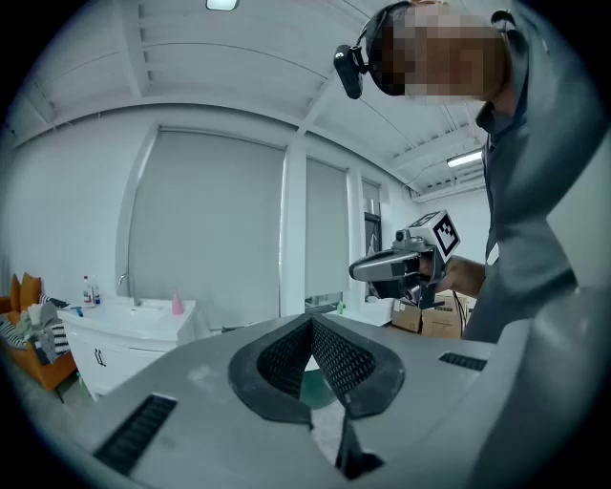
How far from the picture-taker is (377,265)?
0.19 metres

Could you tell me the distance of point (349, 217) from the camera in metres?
2.06

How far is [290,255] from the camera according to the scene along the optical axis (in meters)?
1.42

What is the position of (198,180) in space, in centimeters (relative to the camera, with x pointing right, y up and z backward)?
(-109.7, 64.6, -117.6)

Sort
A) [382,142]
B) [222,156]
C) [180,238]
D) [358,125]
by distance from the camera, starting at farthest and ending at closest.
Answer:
[382,142]
[358,125]
[222,156]
[180,238]

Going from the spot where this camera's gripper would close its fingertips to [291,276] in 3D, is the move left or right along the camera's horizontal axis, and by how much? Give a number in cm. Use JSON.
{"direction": "left", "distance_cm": 16.3}

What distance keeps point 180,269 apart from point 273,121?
1.88 metres

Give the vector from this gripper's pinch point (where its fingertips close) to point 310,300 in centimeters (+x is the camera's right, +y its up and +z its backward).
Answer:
(4.0, -72.7, -180.9)

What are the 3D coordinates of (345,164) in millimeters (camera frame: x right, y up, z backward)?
(584, 1229, -2025)

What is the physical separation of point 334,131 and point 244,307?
2363mm

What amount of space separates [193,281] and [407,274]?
1557mm

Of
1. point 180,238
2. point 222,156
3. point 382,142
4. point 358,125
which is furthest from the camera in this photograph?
point 382,142

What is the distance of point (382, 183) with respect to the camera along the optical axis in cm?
248.6

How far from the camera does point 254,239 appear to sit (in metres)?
1.43

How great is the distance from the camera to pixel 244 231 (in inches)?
54.81

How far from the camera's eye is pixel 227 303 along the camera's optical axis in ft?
4.12

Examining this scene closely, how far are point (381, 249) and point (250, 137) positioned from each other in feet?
8.83

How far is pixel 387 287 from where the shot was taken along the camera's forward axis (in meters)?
0.23

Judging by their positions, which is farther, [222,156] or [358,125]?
[358,125]

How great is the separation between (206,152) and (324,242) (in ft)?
5.69

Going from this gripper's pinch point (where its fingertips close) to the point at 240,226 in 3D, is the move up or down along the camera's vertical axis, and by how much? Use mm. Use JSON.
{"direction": "up", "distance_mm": 229}

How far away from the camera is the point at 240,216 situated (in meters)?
1.38

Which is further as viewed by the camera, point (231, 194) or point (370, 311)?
point (370, 311)

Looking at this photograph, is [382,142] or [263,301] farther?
[382,142]

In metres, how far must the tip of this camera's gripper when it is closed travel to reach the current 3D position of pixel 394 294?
0.19

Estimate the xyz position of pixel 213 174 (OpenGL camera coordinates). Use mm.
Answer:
(-970, 724, -1251)

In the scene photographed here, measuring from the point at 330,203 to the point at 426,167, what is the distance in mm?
2240
